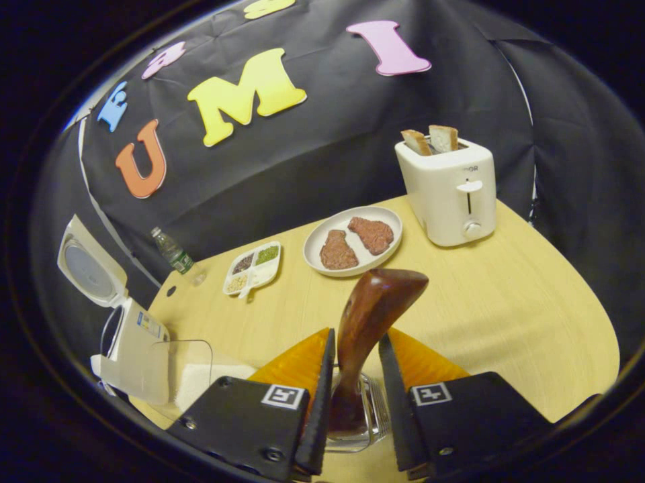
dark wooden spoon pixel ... [367, 314]
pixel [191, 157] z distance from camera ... 590 mm
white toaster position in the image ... [452, 191]
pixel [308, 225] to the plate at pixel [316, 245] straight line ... 139 mm
